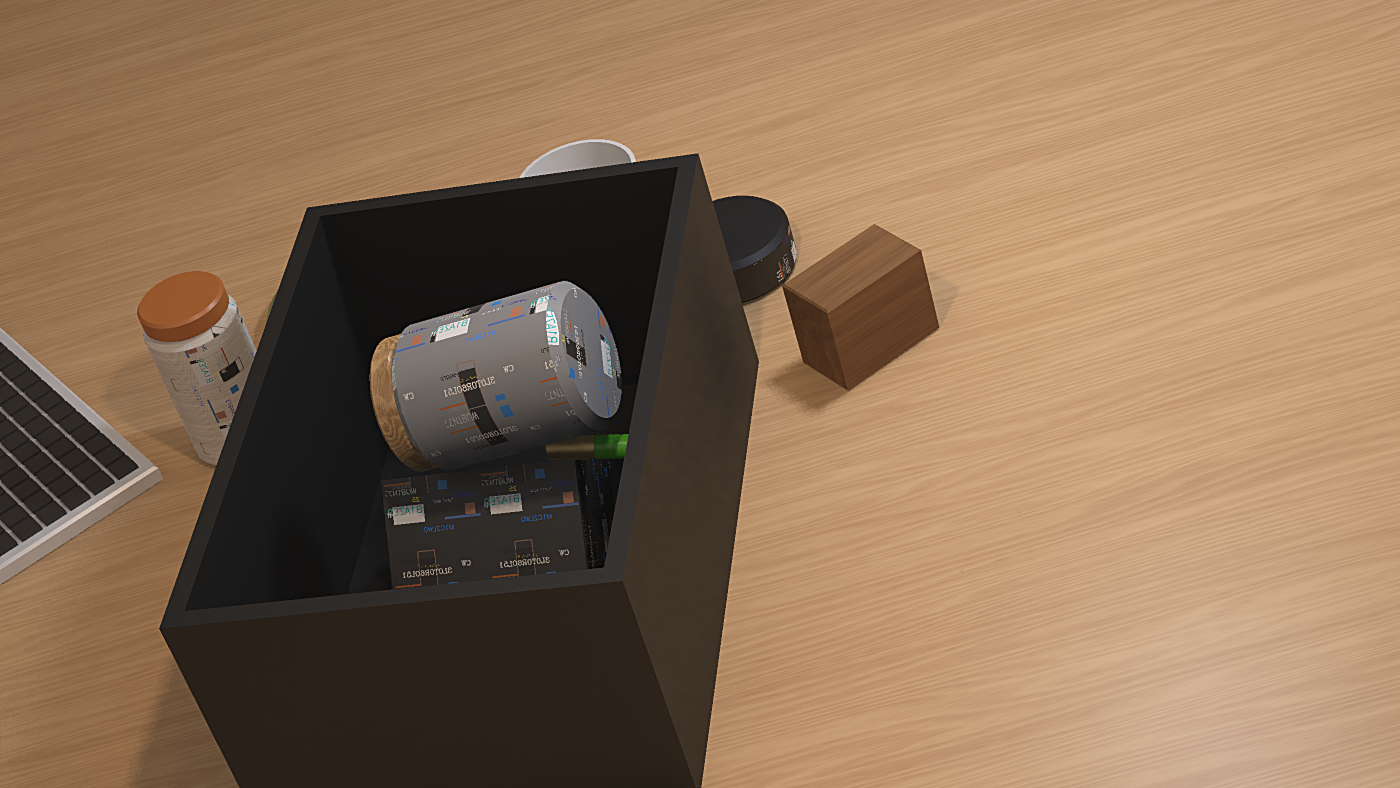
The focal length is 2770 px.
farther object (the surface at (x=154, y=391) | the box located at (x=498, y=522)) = surface at (x=154, y=391)
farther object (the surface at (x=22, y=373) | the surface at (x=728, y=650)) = surface at (x=22, y=373)
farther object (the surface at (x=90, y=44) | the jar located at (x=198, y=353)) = surface at (x=90, y=44)
